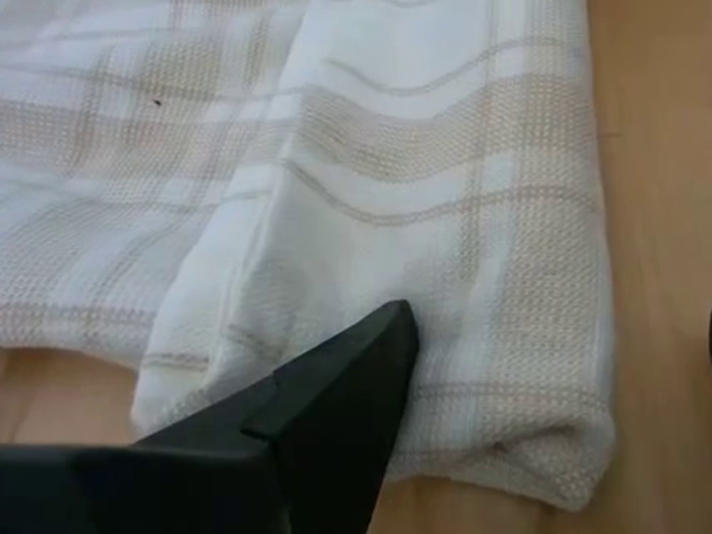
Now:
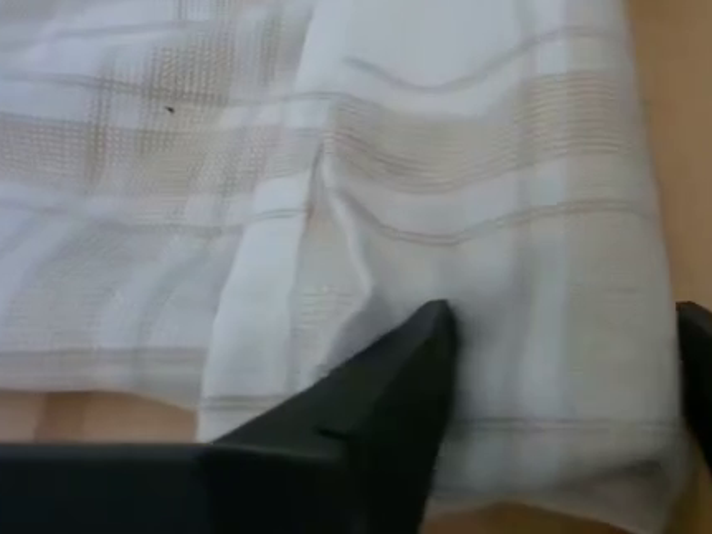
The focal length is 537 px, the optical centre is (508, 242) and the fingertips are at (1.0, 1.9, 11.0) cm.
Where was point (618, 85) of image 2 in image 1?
[571, 88]
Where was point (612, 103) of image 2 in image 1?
[563, 103]
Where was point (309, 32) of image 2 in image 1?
[296, 38]
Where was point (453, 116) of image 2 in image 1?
[418, 114]
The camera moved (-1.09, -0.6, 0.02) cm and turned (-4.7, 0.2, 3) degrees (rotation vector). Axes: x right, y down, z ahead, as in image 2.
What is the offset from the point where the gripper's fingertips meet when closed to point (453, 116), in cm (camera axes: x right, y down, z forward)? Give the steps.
Same point in image 1: (418, 114)
Lens distortion: small
Without the rotation = (418, 114) rotated by (4.7, -0.2, -3) degrees = (406, 71)
Parallax in x = 406 - 453 = -47 px
Pixels from centre = 406 - 508 = -102 px
Depth = (focal length * move right - pixels from centre * move ahead) / parallax = (537 * (-1.09) - (-102) * 0.02) / (-47) = (-585.33 - (-2.04)) / (-47) = -583.29 / (-47) = 12.4 cm
Right of the camera = (x - centre x) * depth / focal length = (453 - 508) * 12.4 / 537 = -1.3 cm
Down from the camera = (y - centre y) * depth / focal length = (116 - 242) * 12.4 / 537 = -2.9 cm
Offset = (right, down, depth) - fingertips = (-1.3, -2.9, 12.4) - (1.0, 1.9, 11.0) = (-2.3, -4.8, 1.4) cm
Between the fingers? no
